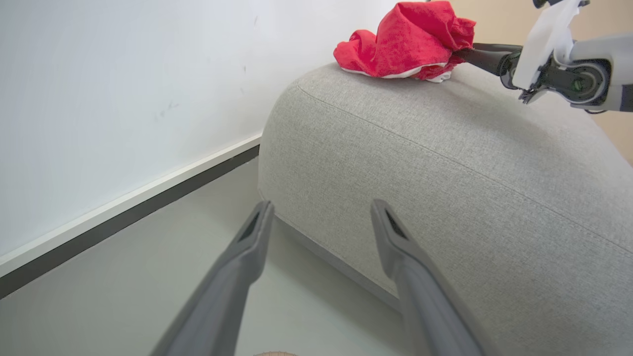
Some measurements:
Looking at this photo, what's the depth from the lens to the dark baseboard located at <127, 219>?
It's about 471 mm away.
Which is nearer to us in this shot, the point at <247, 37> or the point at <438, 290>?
the point at <438, 290>
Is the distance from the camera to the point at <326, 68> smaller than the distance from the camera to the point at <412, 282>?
No.
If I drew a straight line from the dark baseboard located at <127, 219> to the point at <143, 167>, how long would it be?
Close to 114 mm.
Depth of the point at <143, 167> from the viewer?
I'd estimate 452 mm.
